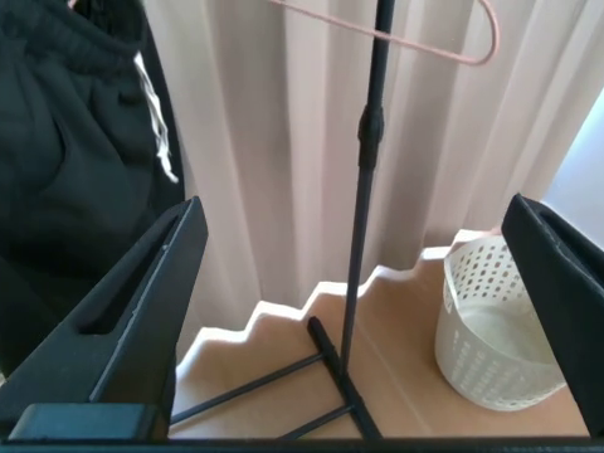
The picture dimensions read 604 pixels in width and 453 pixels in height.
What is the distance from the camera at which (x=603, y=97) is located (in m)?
1.175

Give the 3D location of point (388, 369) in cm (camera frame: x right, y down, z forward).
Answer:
(24.9, 41.4, 116.9)

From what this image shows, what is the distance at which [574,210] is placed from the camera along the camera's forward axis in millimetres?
1369

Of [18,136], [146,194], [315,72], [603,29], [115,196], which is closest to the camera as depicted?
[18,136]

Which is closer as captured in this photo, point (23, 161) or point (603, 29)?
point (23, 161)

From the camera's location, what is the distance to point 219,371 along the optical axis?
117.4 centimetres

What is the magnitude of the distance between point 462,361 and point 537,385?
17.1cm

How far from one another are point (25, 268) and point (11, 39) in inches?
6.07

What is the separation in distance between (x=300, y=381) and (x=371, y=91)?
2.889ft

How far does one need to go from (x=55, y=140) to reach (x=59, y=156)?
0.012 m

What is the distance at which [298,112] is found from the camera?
789 millimetres

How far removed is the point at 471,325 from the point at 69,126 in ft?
3.972

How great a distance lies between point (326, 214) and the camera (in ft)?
3.663

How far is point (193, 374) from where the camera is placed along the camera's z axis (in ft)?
3.845

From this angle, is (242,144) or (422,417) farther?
(422,417)

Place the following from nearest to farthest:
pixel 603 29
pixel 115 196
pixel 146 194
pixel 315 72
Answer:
pixel 115 196, pixel 146 194, pixel 315 72, pixel 603 29

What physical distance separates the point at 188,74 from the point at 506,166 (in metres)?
1.011

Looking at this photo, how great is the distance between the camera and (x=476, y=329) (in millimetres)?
1229

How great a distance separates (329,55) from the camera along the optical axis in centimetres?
79.2

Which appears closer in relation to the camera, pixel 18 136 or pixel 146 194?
pixel 18 136

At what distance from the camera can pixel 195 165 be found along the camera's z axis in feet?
2.569

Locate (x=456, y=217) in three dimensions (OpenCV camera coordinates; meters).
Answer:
(0.505, -0.030, 1.316)

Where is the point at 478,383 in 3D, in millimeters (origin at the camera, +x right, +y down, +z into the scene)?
(439, 390, 988)
